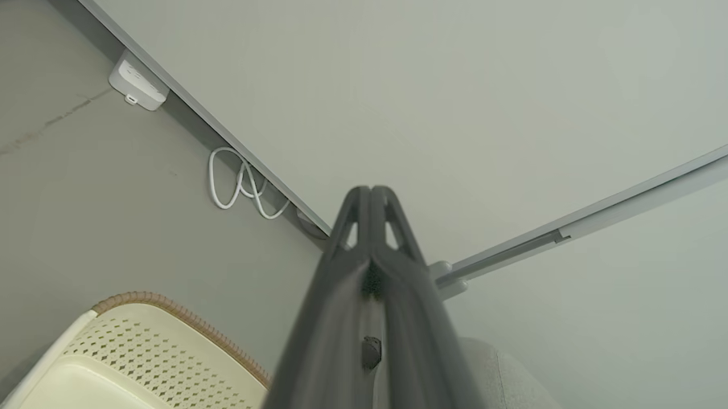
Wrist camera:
Query: What's the distance to the point at (712, 133) from the camera position?
(a) 270 centimeters (b) 67 centimeters (c) 134 centimeters (d) 544 centimeters
Result: b
Query: What's the z-distance of the point at (393, 85) from the camera?
(a) 99 centimeters (b) 67 centimeters
Result: b
Query: How far apart are the point at (712, 133) and the point at (683, 23) in real space, point to point?
(a) 24 centimeters (b) 196 centimeters (c) 48 centimeters (d) 97 centimeters
Result: a
Query: What's the camera depth reading for the point at (683, 23)?
(a) 56 centimeters (b) 27 centimeters (c) 13 centimeters
Result: a
Query: Which one is closer up, the point at (236, 369) or the point at (463, 209)?
(a) the point at (236, 369) (b) the point at (463, 209)
Result: a
